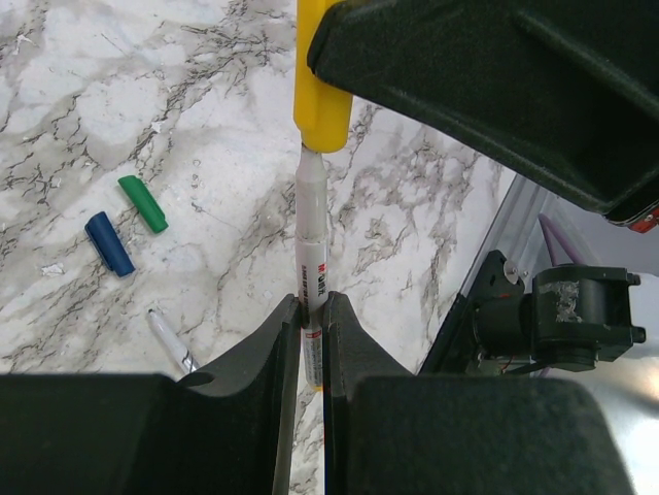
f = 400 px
Tell me which of the held pen at (x=311, y=223) and the blue cap at (x=108, y=243) is more distant from the lens. Out of the held pen at (x=311, y=223) and the blue cap at (x=108, y=243), the one further from the camera is the blue cap.
Depth reading at the yellow cap at (x=321, y=93), in meters? From the lens, the yellow cap at (x=321, y=93) is about 0.081 m away.
please estimate depth for the green cap at (x=142, y=203)
Give it in meters. The z-distance from the camera to the green cap at (x=142, y=203) is 0.267 m.
Quick one: how much further out is the spot at pixel (x=562, y=224) than the spot at pixel (x=473, y=283), in meters? With the spot at pixel (x=473, y=283) set to zero depth, the spot at pixel (x=562, y=224) sits at 0.152 m.
What is the depth value of the spot at pixel (x=103, y=262), in meters? The camera's distance to the spot at pixel (x=103, y=262) comes out to 0.253 m.
